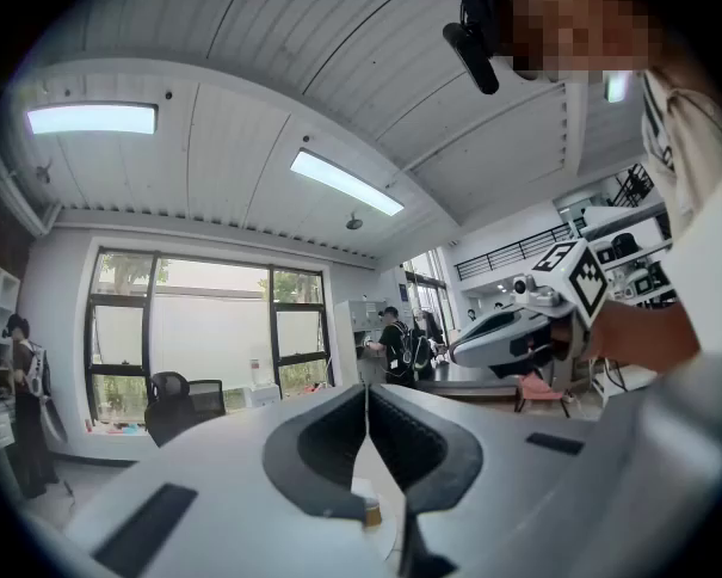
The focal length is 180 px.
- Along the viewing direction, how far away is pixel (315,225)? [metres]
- Around 2.510 metres
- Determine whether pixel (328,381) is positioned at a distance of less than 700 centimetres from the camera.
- Yep
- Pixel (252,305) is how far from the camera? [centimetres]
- Around 249.5 centimetres
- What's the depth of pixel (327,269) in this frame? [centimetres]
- Around 320.6 centimetres
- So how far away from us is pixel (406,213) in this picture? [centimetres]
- Around 247.4 centimetres
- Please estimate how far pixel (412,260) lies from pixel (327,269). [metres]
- Around 3.384 metres
